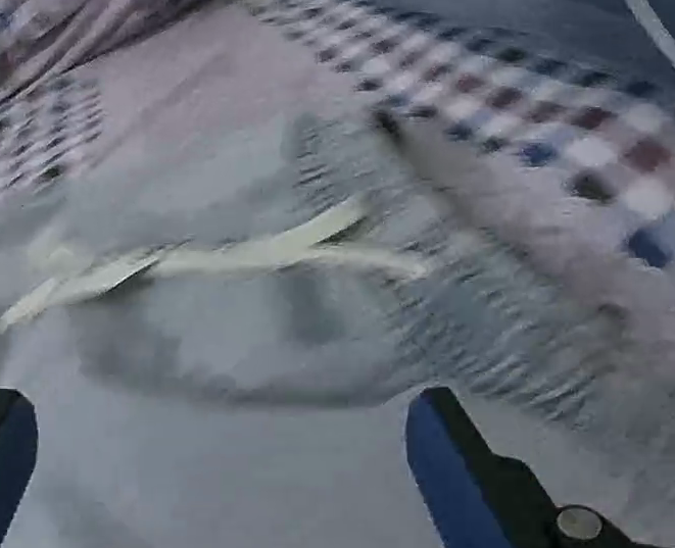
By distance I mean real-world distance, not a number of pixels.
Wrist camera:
Now find how far point (639, 204) is from point (619, 206).
0.012 m
Please report the distance between the lens and point (228, 399).
0.236 m
What margin of depth does point (274, 221) have over point (657, 300)?
0.057 m
Please verify whether the lens is less than 0.1 m from point (619, 206). Write 1 for yes and 0 for no.
0
Tell which is farther away: point (145, 36) or point (639, 204).
Point (145, 36)
what depth is point (578, 308) at
0.224 m
